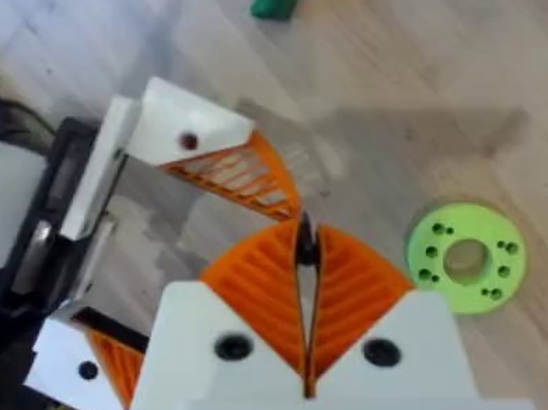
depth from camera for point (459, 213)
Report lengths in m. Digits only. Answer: 0.391
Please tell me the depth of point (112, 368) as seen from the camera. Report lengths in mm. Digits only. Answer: 263
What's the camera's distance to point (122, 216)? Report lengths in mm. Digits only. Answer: 449
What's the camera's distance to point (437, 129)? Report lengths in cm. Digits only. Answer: 40.0
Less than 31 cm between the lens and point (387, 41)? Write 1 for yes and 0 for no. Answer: 0
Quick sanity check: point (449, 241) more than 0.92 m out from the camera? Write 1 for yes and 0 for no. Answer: 0
